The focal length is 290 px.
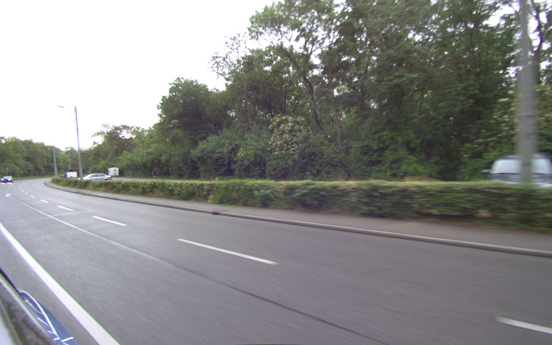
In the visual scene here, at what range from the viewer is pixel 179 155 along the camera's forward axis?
1900 inches

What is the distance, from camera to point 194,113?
42.8 meters

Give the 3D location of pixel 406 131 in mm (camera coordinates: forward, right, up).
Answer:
(21581, 10142, 2922)

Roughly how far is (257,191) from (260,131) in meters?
22.6

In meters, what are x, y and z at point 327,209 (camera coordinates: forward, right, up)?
(9.45, 1.85, -1.21)

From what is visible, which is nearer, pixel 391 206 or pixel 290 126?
pixel 391 206

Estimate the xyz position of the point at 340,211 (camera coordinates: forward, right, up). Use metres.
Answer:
(9.01, 2.17, -1.22)

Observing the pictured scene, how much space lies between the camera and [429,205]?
24.8 feet

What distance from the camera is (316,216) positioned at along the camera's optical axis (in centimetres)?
900

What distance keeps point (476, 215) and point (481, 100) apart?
18890mm

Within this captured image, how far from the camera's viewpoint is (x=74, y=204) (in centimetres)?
1597

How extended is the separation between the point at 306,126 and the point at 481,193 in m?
21.5

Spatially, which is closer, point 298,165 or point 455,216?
point 455,216

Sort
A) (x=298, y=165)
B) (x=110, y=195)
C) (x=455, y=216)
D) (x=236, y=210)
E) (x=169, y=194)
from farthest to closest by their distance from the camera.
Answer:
(x=298, y=165), (x=110, y=195), (x=169, y=194), (x=236, y=210), (x=455, y=216)

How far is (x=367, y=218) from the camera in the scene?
823 cm

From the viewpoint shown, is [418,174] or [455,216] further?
[418,174]

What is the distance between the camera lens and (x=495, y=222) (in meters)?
6.55

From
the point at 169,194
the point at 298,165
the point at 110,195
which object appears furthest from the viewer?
the point at 298,165

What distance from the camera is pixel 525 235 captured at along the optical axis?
5.86 metres

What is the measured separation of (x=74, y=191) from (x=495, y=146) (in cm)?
3614

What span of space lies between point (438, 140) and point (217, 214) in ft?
67.0

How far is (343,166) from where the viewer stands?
2418cm

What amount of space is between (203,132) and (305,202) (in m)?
35.9
